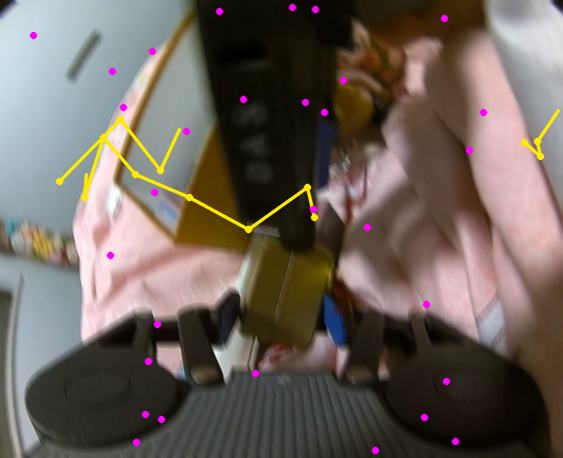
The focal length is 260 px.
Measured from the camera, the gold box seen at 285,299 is 14 cm away.
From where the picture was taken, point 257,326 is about 13 cm away.
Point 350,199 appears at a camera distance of 18 cm.
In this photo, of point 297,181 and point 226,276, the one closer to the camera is point 297,181.
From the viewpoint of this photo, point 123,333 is 8 cm away.
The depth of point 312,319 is 14 cm.
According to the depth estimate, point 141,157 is 33 cm from the camera.
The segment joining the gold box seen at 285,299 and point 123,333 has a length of 8 cm.
